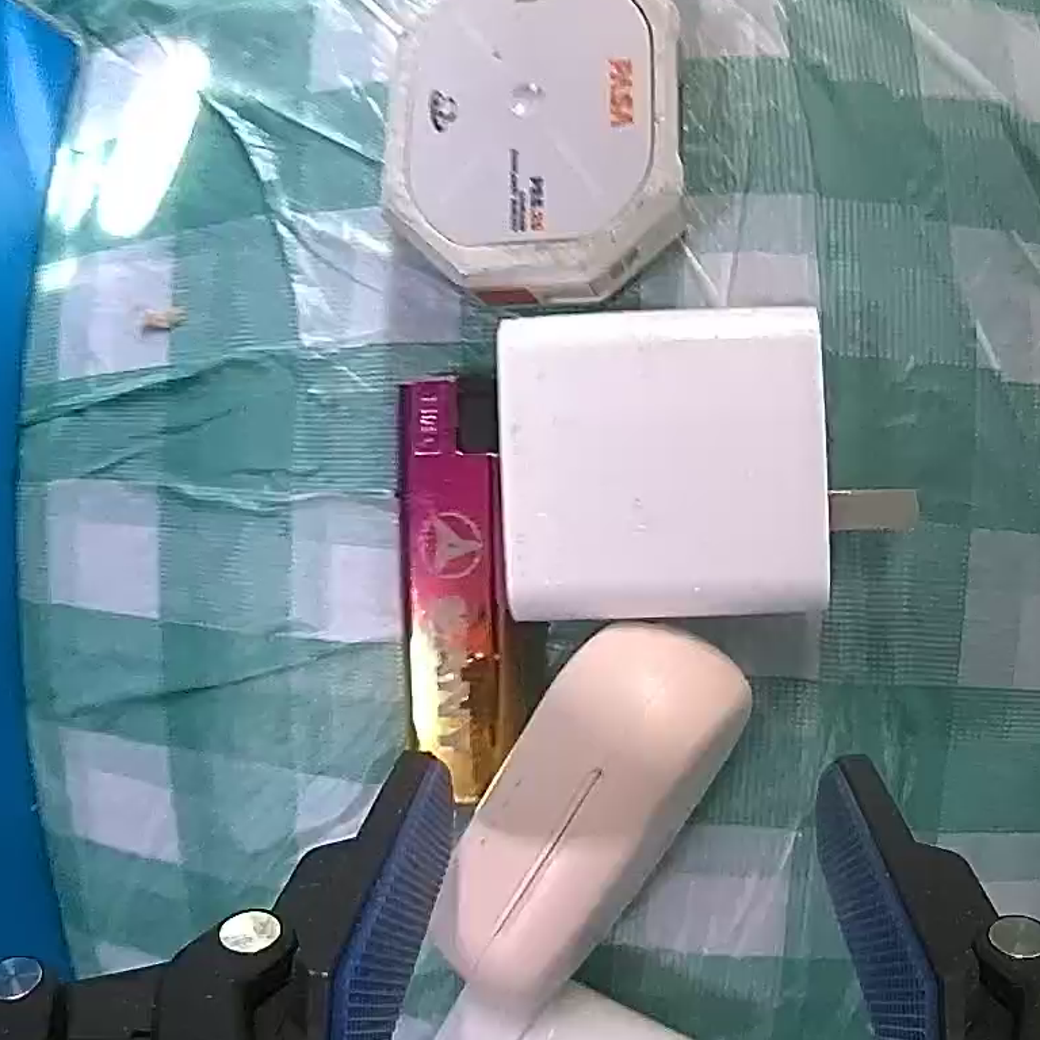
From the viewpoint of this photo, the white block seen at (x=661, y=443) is 12 cm away.
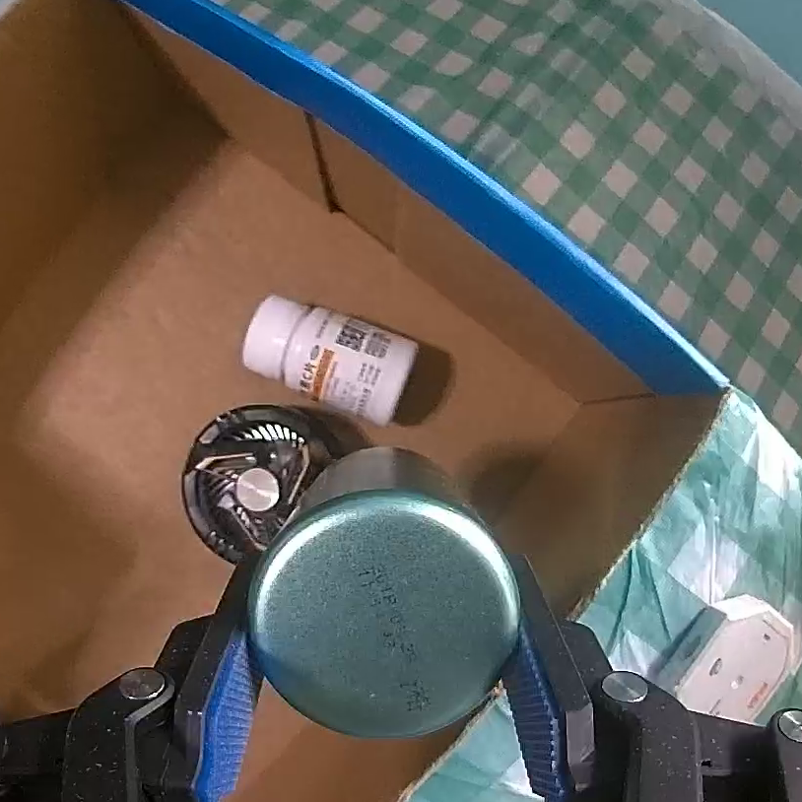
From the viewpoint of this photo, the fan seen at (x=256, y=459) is 21 cm away.
